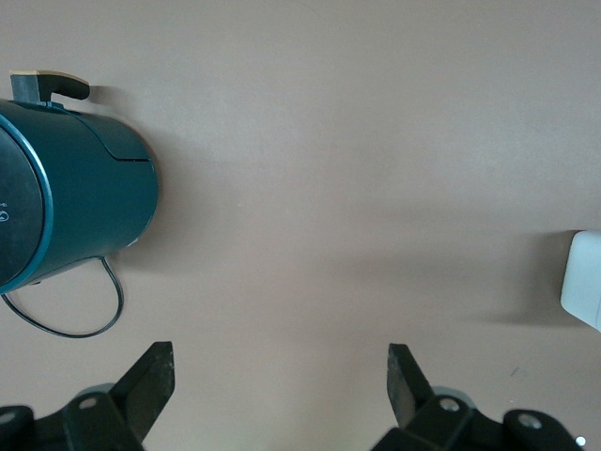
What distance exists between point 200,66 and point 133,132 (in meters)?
0.154

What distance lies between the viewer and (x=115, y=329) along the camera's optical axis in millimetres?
655

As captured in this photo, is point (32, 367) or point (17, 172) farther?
point (32, 367)

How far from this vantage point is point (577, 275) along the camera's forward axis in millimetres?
572

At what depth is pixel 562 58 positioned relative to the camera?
0.558 metres

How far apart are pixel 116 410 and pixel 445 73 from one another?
2.016 ft

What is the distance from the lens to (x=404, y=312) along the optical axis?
2.075 feet

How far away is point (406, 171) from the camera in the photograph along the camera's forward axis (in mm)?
593

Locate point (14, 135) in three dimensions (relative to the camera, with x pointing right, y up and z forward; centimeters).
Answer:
(-28.4, 9.2, 35.4)

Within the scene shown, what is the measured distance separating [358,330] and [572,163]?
17.55 inches

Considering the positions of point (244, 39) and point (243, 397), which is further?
point (243, 397)

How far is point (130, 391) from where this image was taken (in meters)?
0.115

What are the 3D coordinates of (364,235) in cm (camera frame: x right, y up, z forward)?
(10.3, -1.0, 61.3)

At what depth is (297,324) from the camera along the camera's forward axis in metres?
0.642

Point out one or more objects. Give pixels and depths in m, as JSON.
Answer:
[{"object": "bin", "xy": [584, 290], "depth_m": 0.557}]

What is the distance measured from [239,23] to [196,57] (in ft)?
0.281

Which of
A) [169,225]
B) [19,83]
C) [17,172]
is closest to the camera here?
[17,172]

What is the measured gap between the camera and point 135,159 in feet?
1.802
